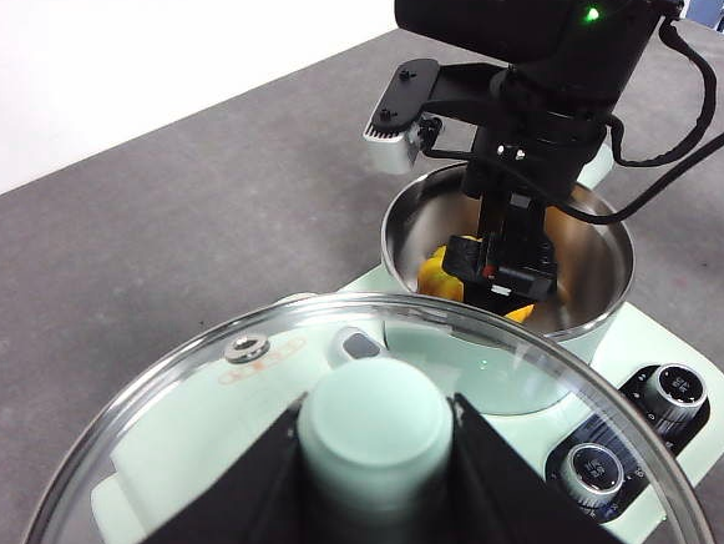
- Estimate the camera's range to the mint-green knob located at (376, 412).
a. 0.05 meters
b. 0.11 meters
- b. 0.11 meters
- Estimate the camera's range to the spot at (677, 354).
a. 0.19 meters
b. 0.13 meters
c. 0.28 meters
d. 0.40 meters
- d. 0.40 meters
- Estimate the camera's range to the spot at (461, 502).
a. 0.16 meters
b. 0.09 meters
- b. 0.09 meters
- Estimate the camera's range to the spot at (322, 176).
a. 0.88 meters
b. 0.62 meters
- b. 0.62 meters
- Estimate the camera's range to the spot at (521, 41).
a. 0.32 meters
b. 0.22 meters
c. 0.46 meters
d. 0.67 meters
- b. 0.22 meters
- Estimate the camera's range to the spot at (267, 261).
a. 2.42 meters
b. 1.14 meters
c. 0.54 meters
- c. 0.54 meters
